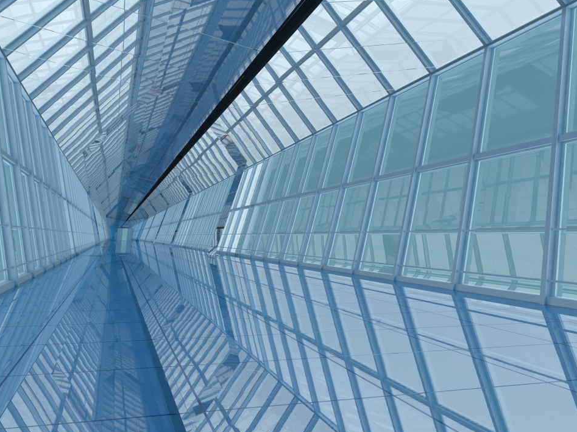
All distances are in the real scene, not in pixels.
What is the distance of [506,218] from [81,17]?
4237 cm

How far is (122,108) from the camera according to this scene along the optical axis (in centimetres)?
1331

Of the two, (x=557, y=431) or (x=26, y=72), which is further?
(x=26, y=72)

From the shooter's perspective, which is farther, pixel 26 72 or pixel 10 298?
pixel 26 72

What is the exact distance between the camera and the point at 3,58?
10.8 meters

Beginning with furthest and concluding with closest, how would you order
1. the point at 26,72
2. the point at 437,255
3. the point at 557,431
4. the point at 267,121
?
the point at 437,255, the point at 267,121, the point at 26,72, the point at 557,431

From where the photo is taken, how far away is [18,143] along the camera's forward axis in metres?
21.1

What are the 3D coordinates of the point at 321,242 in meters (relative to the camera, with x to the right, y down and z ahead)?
(2.03, 1.48, 33.88)

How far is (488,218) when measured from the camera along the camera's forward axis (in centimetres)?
4341

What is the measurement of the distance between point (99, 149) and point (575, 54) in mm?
47389

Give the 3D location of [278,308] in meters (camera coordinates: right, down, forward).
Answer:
(-0.12, 1.03, 6.71)

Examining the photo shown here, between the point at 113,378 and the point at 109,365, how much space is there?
0.34m

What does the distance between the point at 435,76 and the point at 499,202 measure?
3536cm

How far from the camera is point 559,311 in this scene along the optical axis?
667cm

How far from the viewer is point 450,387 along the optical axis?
3.34 m

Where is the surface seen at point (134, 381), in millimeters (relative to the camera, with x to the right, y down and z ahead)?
(-883, 900, 3374)

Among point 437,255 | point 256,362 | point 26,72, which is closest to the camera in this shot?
point 256,362

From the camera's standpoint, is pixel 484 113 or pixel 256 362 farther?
pixel 484 113

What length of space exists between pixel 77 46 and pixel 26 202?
1199 centimetres

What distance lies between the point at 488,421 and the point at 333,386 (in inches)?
34.1

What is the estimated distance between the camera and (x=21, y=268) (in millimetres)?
17785

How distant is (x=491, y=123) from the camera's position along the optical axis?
45.4 metres

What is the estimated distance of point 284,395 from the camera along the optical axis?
314 centimetres
